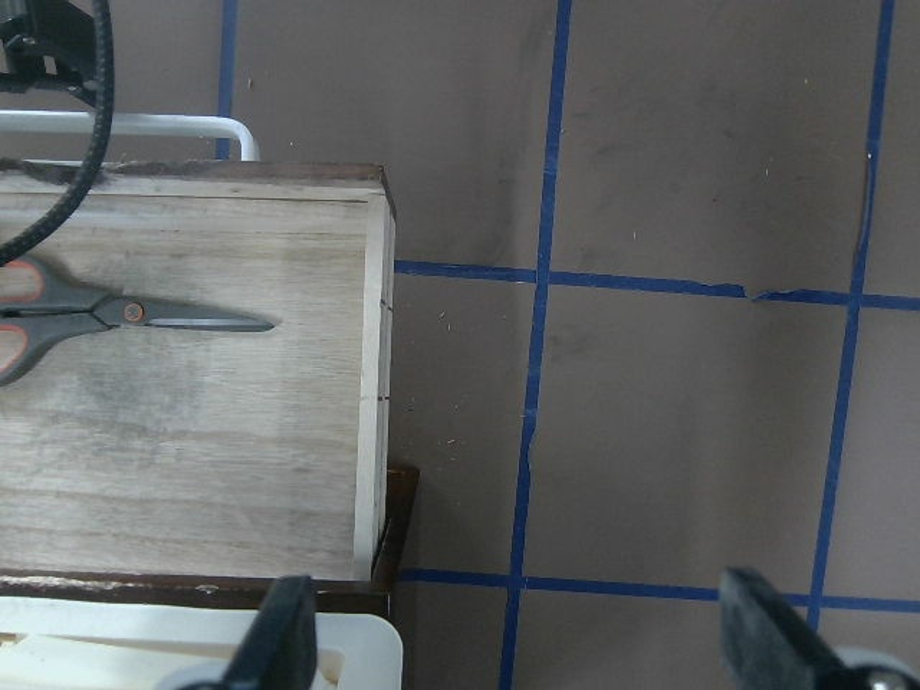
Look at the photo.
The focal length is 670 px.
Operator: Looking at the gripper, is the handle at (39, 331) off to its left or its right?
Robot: Left, that's it.
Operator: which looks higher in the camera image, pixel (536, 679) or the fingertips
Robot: The fingertips are higher in the camera image.
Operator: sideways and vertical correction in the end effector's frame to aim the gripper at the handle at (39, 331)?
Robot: You'd move 10.2 inches to the left and 1.7 inches up.
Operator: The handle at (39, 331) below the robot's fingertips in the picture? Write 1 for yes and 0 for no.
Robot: 0.
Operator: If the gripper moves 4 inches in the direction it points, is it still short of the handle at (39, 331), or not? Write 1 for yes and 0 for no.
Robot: 1
